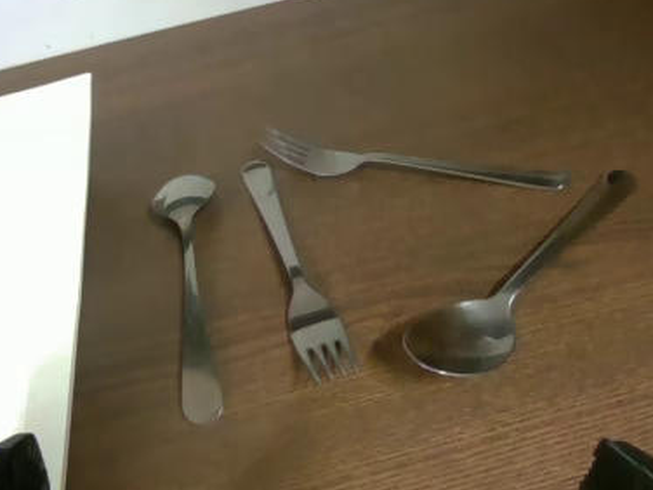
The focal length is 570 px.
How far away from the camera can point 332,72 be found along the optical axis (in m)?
0.459

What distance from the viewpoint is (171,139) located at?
418 mm

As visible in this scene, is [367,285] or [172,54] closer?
[367,285]

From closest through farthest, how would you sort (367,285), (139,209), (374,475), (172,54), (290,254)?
(374,475) → (367,285) → (290,254) → (139,209) → (172,54)

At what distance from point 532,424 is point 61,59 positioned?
534 mm

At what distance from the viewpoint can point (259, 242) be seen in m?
0.328

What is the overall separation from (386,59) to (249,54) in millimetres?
125

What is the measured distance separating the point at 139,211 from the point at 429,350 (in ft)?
0.694

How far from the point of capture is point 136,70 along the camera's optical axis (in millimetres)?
508

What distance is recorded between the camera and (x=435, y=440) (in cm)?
23.2

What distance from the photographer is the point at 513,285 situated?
283 mm

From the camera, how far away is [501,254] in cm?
29.9

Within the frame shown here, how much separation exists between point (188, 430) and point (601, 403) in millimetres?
178

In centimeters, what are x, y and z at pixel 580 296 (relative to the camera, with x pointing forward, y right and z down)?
(27.4, 12.3, 2.5)

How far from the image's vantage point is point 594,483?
93mm

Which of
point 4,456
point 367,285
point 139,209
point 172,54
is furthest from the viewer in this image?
point 172,54

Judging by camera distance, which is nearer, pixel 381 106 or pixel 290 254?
pixel 290 254

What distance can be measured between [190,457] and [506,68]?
0.353 m

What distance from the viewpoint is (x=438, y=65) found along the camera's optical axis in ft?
1.467

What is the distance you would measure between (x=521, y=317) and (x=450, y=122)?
169mm

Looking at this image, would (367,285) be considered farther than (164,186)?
No

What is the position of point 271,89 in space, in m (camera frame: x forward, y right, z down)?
(0.451, -0.044, -0.124)

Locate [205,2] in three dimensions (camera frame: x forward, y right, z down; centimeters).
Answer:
(57.0, -12.2, -24.4)
